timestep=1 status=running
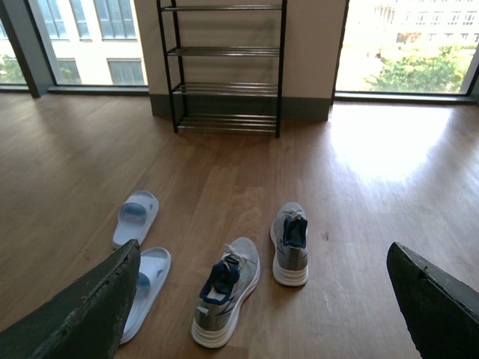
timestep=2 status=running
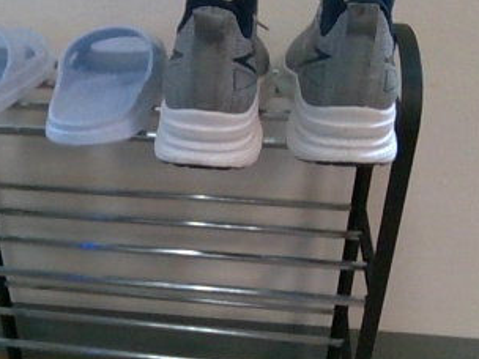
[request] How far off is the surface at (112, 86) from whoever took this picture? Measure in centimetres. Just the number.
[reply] 54
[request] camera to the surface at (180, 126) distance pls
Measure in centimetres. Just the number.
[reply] 51
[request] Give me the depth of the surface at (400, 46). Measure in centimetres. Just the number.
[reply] 50
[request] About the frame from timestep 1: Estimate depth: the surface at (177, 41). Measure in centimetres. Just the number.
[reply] 136
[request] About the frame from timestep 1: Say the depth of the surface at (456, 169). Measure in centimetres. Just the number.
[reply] 112
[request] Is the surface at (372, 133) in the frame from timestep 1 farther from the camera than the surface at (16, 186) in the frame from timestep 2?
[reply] yes
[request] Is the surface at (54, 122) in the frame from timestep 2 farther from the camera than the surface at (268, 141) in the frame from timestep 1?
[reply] no
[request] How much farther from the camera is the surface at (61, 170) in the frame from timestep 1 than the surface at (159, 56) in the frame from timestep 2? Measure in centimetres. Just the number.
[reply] 58
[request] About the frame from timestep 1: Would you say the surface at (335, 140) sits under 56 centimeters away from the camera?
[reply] no
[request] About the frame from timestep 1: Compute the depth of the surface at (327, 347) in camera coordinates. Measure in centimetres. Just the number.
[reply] 58
